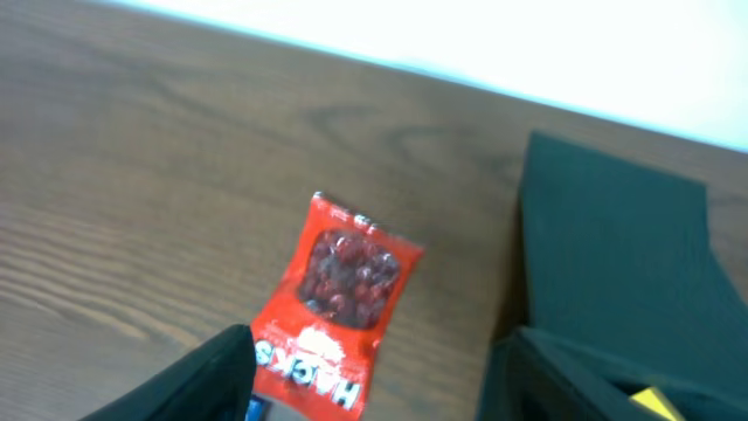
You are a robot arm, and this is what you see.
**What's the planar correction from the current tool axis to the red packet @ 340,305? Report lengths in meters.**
0.030 meters to the left; 0.132 meters down

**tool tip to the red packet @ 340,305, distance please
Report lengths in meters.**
about 0.219 meters

